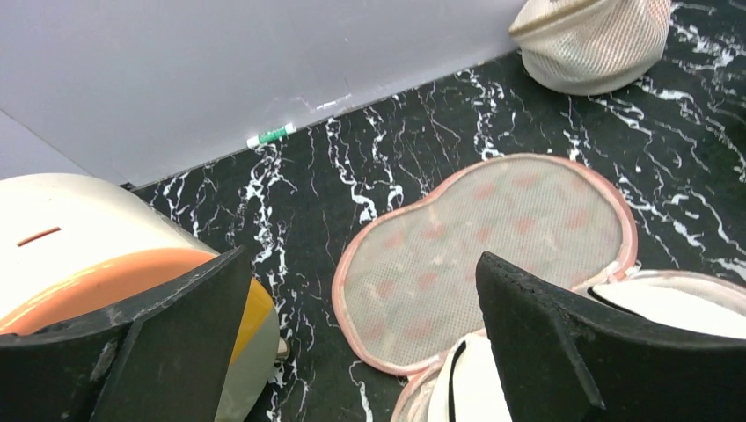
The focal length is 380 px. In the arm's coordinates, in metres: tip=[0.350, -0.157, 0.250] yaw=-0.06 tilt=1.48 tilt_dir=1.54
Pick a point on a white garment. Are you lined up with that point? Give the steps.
White garment: pixel (480, 402)
Where the gripper would land if lowered vertically: (430, 377)
Gap right in the picture: about 0.038 m
Gap up in the picture: about -0.023 m
Picture right, in the arm's axes = (cos(yaw), sin(yaw)) = (cos(-0.06), sin(-0.06)) = (0.998, -0.060)
Picture up, in the arm's axes = (-sin(yaw), cos(yaw)) = (0.060, 0.998)
Move = gap right * picture right + gap up * picture up = 0.038 * (0.998, -0.060) + (-0.023) * (0.060, 0.998) = (0.037, -0.025) m
Target = tip + move = (0.350, -0.157) + (0.037, -0.025) = (0.387, -0.182) m
Distance to move = sqrt(0.037^2 + (-0.025)^2) = 0.045 m
Lined up (within 0.02 m)? 0.045 >= 0.02, so no
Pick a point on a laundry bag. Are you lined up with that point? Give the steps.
Laundry bag: pixel (591, 41)
Where the gripper would land if lowered vertically: (430, 377)
Gap right in the picture: about 0.218 m
Gap up in the picture: about 0.338 m
Picture right, in the arm's axes = (cos(yaw), sin(yaw)) = (cos(-0.06), sin(-0.06)) = (0.998, -0.060)
Picture up, in the arm's axes = (-sin(yaw), cos(yaw)) = (0.060, 0.998)
Move = gap right * picture right + gap up * picture up = 0.218 * (0.998, -0.060) + 0.338 * (0.060, 0.998) = (0.238, 0.324) m
Target = tip + move = (0.350, -0.157) + (0.238, 0.324) = (0.588, 0.167) m
Distance to move = sqrt(0.238^2 + 0.324^2) = 0.402 m
Lined up (within 0.02 m)? 0.402 >= 0.02, so no
